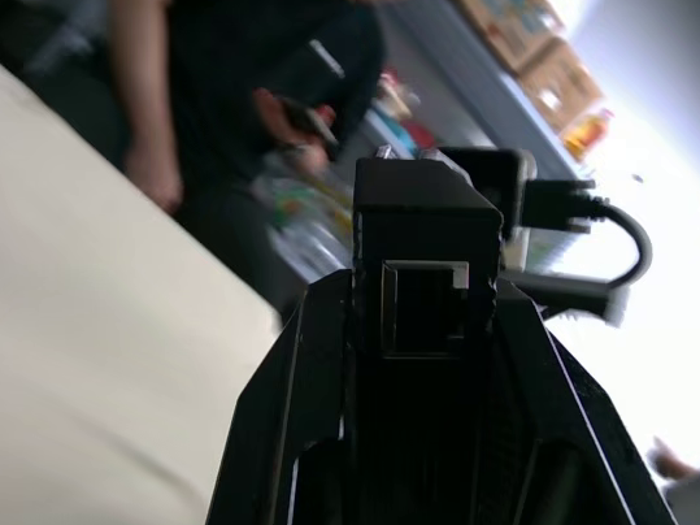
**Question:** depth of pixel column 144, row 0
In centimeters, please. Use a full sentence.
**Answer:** From the viewpoint of this photo, pixel column 144, row 0 is 84.4 cm away.

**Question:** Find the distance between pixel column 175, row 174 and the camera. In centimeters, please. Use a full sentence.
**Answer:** Along the camera's viewing axis, pixel column 175, row 174 is 88.7 cm out.

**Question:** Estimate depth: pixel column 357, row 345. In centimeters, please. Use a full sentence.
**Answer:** In camera coordinates, pixel column 357, row 345 has a depth of 7.7 cm.

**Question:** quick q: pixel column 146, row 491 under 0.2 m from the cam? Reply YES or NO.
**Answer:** NO

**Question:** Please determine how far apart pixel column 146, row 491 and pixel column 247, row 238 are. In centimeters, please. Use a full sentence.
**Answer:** The real-world distance between pixel column 146, row 491 and pixel column 247, row 238 is approximately 70.3 cm.

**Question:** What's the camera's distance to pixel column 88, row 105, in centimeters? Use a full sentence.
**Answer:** Pixel column 88, row 105 has a depth from the camera of 81.8 cm.

